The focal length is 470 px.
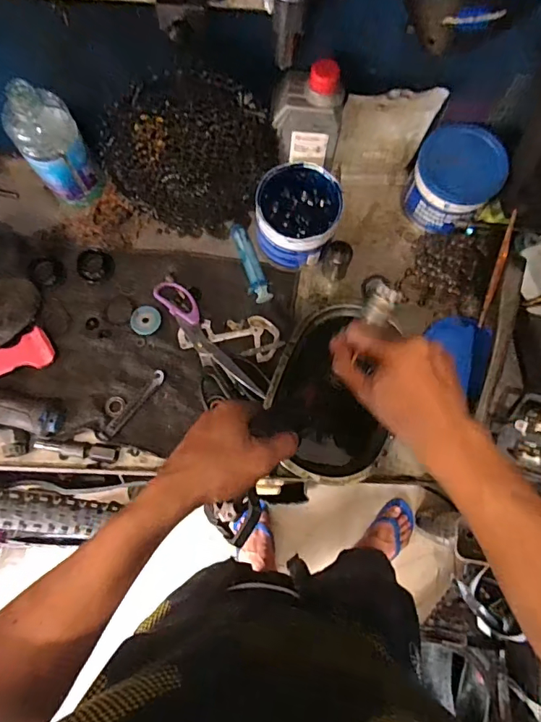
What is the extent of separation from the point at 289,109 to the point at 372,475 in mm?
413

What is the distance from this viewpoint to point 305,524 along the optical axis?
54.93 inches

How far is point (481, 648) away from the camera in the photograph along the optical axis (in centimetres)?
106.7

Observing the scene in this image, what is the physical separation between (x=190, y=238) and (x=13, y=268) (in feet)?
0.745

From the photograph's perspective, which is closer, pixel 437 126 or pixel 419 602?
pixel 437 126

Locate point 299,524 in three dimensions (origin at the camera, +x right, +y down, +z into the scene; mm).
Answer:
(84, 485, 1397)

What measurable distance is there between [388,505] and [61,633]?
114.9cm

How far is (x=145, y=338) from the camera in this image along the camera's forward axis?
58.9 centimetres

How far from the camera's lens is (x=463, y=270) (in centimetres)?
61.9

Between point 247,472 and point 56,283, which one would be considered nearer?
point 247,472

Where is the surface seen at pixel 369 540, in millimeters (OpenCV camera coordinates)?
(279, 503, 1323)

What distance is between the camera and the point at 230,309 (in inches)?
23.80

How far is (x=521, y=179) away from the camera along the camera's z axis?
0.565m

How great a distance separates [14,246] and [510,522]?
0.634 metres

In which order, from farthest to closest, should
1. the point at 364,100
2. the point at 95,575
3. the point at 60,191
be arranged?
the point at 60,191, the point at 364,100, the point at 95,575

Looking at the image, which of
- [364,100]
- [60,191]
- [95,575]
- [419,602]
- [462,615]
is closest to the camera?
[95,575]

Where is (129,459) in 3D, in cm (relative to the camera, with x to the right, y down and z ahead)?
(-16.6, 11.5, 55.3)

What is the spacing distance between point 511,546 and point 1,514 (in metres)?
0.730

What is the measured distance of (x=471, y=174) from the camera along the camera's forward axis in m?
0.564

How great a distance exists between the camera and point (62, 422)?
56.2 centimetres

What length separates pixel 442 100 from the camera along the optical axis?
0.523 m

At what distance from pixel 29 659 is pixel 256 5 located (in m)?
0.548

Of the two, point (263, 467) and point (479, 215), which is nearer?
point (263, 467)
